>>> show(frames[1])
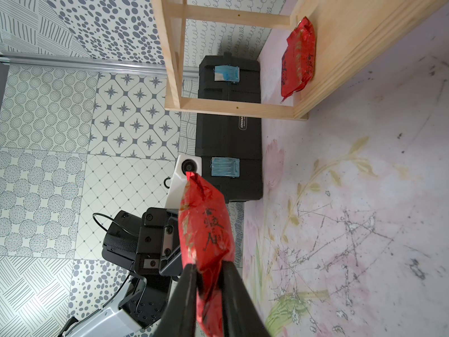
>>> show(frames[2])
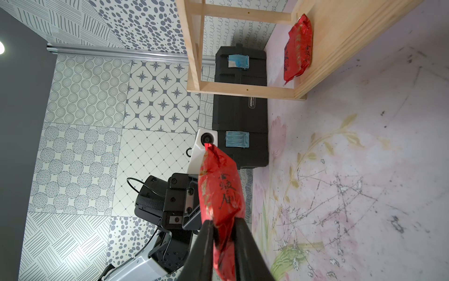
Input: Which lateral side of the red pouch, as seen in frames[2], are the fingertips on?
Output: left
